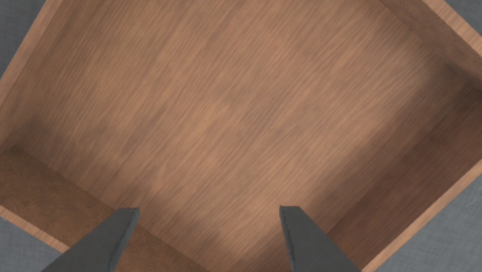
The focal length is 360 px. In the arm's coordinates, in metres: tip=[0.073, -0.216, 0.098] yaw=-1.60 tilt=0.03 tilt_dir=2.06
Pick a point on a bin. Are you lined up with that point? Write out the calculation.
Bin: pixel (238, 109)
Going straight down, the gripper lands at: (228, 100)
Offset right in the picture ~ 0.008 m
Offset up in the picture ~ -0.008 m
Picture right, in the arm's axes = (cos(yaw), sin(yaw)) = (cos(-1.60), sin(-1.60)) = (-0.029, -1.000)
Picture up, in the arm's axes = (-sin(yaw), cos(yaw)) = (1.000, -0.029)
Move = offset right * picture right + offset up * picture up = 0.008 * (-0.029, -1.000) + (-0.008) * (1.000, -0.029) = (-0.008, -0.008) m
Goal = tip + move = (0.073, -0.216) + (-0.008, -0.008) = (0.065, -0.224) m
Length of the move = sqrt((-0.008)**2 + (-0.008)**2) = 0.011 m
Lined up (within 0.02 m)? 0.011 < 0.02, so yes
